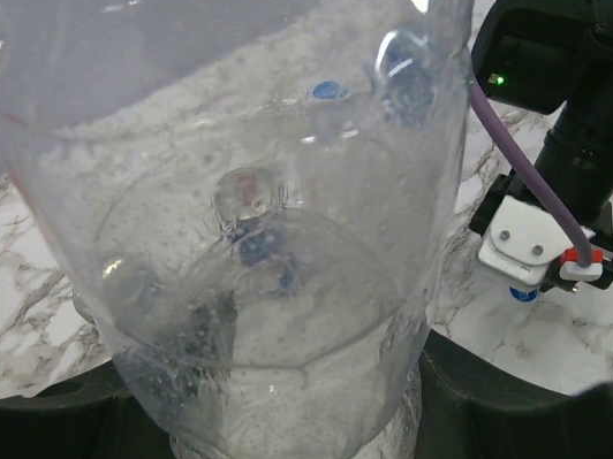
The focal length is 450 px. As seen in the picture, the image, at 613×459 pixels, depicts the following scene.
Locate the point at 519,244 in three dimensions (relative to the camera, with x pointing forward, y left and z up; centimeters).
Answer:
(26.5, -12.8, -0.9)

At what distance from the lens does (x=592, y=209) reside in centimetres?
30.8

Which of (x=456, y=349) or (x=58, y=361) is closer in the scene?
(x=456, y=349)

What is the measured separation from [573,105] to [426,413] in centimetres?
28.0

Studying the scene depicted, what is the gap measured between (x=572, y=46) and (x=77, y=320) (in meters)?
0.470

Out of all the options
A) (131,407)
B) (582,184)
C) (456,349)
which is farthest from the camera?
(582,184)

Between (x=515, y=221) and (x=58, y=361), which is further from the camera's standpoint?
(x=58, y=361)

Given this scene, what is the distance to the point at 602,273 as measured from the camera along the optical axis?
0.928 ft

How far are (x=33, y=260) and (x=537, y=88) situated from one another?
508 millimetres

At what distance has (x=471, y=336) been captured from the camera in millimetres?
396

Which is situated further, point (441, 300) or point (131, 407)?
point (441, 300)

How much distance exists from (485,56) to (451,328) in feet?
0.771

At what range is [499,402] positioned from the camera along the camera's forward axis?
2.47 inches

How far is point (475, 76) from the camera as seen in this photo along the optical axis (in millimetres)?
283

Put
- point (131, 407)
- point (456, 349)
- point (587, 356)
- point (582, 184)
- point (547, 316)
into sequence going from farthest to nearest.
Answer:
point (547, 316) → point (587, 356) → point (582, 184) → point (456, 349) → point (131, 407)

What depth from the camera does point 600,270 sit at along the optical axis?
0.280m

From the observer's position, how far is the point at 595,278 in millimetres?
284

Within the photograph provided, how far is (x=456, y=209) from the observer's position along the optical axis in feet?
1.565

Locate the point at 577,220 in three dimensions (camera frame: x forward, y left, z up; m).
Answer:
(0.311, -0.193, 0.007)

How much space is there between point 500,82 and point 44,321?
459 millimetres

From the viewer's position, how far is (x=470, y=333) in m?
0.398

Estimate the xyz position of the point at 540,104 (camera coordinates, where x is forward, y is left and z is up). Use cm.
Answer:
(28.3, -15.0, 8.0)

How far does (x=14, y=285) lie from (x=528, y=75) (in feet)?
1.689
